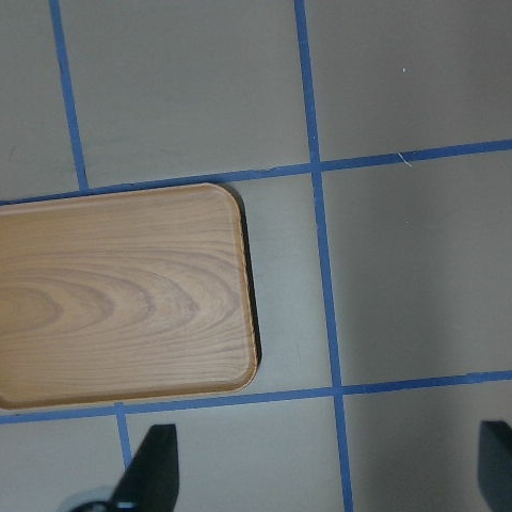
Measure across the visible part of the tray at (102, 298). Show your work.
True size ~ 22.2 cm
Edges: (93, 197), (114, 399)
Size in pixels = sqrt((114 - 93)**2 + (399 - 197)**2) = 203 px
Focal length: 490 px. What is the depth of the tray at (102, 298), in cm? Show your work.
Depth = focal length * true size / size in pixels = 490 * 22.2 / 203 = 53.6 cm
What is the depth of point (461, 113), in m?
0.492
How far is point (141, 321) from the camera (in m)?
0.533
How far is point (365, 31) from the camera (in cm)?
48.5
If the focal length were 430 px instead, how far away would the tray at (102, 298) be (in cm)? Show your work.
Depth = focal length * true size / size in pixels = 430 * 22.2 / 203 = 47.0 cm
